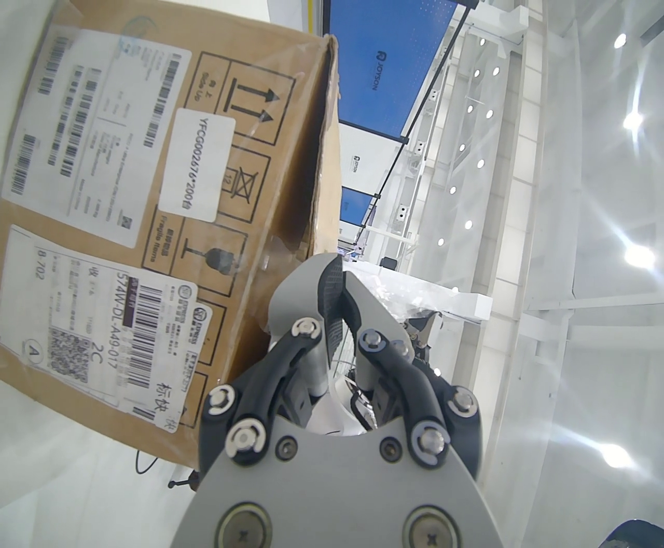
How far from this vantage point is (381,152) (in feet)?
9.892

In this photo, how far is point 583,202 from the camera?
4.054 metres

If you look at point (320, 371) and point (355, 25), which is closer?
point (320, 371)

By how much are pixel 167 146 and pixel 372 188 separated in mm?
3916

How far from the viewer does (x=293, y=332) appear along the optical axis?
87 millimetres

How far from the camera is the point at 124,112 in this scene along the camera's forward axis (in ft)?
0.372

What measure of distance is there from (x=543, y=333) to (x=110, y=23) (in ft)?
18.544

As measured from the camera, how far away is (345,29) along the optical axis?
6.183 feet

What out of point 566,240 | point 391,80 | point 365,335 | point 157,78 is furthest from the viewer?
point 566,240

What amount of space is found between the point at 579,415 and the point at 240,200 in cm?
507.0

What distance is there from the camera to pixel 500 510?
3792mm

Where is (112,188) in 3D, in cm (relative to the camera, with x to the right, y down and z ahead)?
(-11.3, -4.3, 11.7)

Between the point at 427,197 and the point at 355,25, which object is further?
the point at 427,197

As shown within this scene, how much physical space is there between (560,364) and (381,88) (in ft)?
15.426

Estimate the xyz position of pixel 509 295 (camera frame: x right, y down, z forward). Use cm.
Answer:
(340.2, 42.9, 486.8)

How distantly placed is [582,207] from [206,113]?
5.974m

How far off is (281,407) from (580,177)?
6.257m

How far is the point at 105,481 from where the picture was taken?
1.215m

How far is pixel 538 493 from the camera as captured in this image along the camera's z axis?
10.931 ft

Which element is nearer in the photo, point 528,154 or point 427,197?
point 528,154

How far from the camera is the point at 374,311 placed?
10.3 centimetres

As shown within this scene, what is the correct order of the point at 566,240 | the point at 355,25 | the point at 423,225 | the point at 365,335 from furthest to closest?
1. the point at 423,225
2. the point at 566,240
3. the point at 355,25
4. the point at 365,335

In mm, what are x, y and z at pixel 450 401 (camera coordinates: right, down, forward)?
(32, 36, 70)
